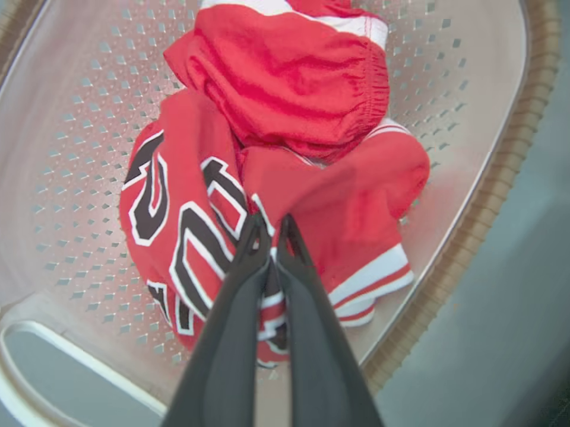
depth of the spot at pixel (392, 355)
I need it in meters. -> About 0.147 m
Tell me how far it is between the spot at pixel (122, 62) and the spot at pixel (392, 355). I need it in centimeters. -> About 23.2 cm
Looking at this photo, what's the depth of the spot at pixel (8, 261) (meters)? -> About 0.146 m
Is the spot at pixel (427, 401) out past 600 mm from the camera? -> Nope
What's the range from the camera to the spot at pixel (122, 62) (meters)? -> About 0.177 m
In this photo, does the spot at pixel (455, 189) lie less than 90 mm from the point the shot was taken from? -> Nope
